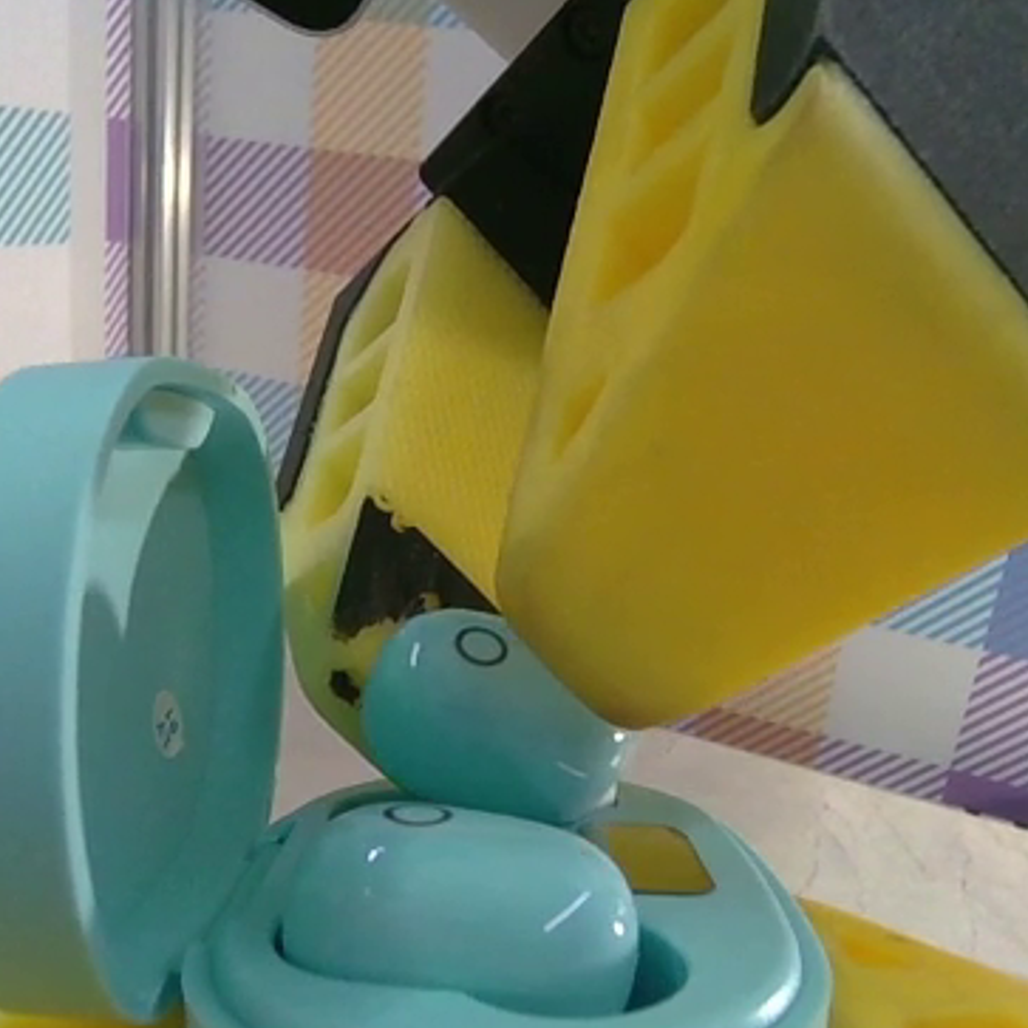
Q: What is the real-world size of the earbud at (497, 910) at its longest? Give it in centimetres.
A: About 1.9 cm.
